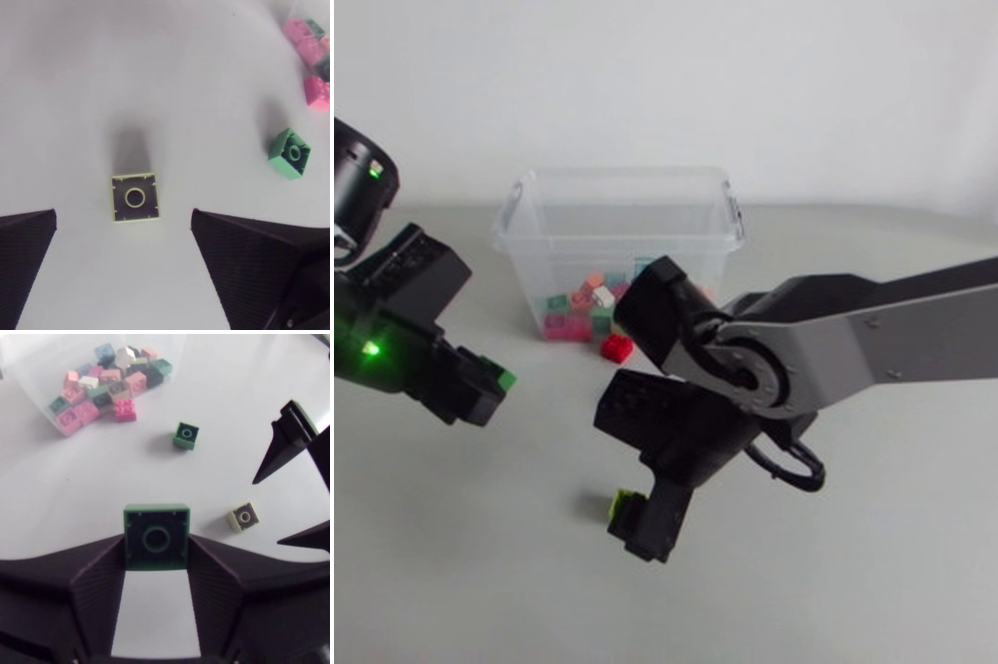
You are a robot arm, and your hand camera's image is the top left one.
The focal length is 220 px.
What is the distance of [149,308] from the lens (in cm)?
15.0

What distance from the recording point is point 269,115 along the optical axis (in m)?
0.199

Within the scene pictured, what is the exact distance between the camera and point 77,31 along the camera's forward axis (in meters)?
0.189

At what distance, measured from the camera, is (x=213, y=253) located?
9.4 centimetres

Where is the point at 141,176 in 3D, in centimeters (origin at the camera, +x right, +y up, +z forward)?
(-1.6, -0.8, 14.8)

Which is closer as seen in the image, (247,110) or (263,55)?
(247,110)

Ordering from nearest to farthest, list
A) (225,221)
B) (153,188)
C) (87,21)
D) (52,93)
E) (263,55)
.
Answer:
(225,221), (153,188), (52,93), (87,21), (263,55)

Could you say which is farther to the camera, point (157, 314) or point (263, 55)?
point (263, 55)

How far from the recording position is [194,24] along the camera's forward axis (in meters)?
0.211

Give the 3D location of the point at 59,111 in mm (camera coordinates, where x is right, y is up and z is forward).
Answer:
(-90, 46, 170)

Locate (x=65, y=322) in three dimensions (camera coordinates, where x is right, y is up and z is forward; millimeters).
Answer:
(-75, -133, 136)

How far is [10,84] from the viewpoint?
168 mm

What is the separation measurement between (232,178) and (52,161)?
0.484 ft

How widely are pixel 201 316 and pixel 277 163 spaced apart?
144 millimetres

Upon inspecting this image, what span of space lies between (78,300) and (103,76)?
193mm

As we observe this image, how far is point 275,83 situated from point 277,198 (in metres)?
0.121

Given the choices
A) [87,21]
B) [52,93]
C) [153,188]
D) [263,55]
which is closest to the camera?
[153,188]

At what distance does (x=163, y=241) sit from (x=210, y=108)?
0.390 feet

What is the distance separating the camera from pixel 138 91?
18.3 cm

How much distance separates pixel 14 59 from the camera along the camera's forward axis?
0.571ft

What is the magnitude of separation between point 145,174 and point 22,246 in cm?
9.2

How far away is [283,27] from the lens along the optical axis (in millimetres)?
229

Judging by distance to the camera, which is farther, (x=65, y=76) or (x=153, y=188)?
(x=65, y=76)
